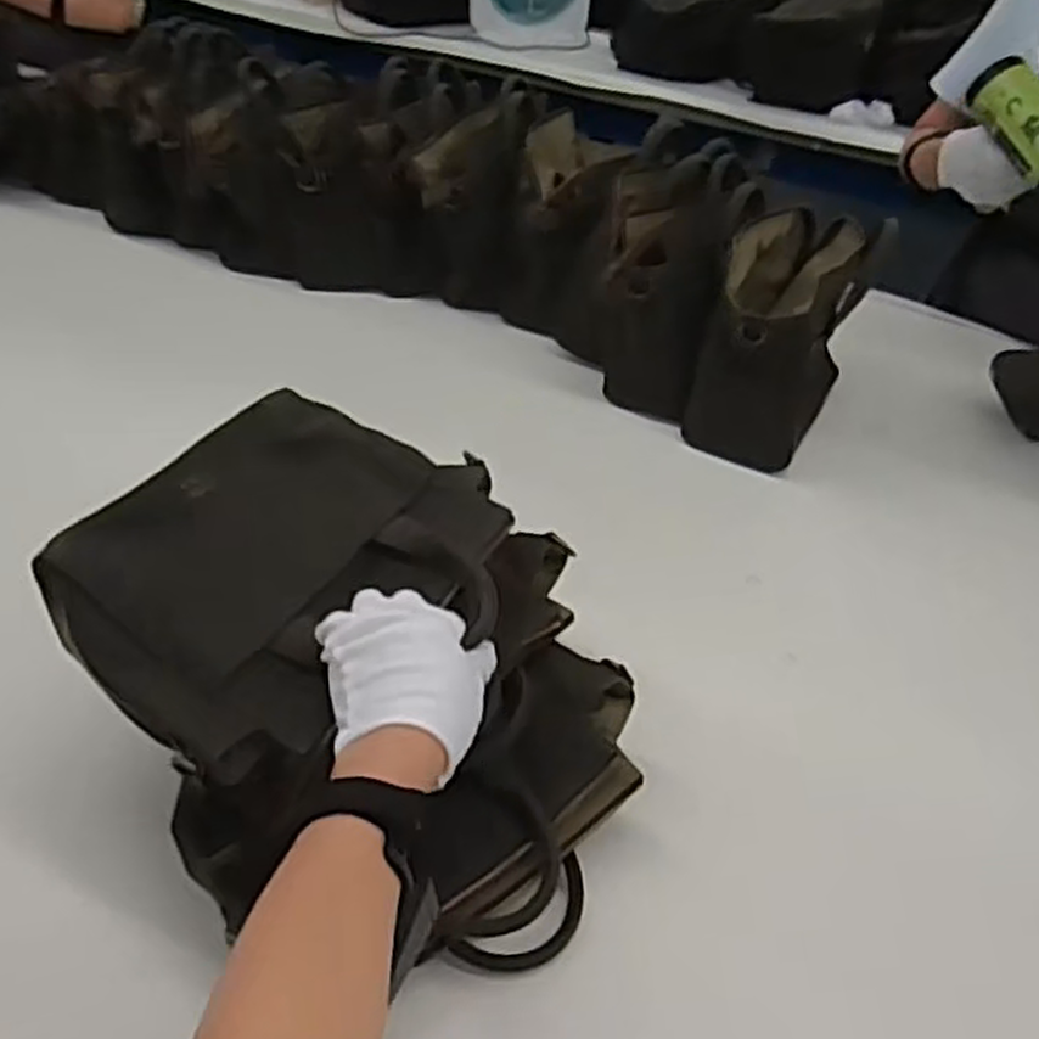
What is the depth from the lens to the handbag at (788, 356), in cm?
107.1
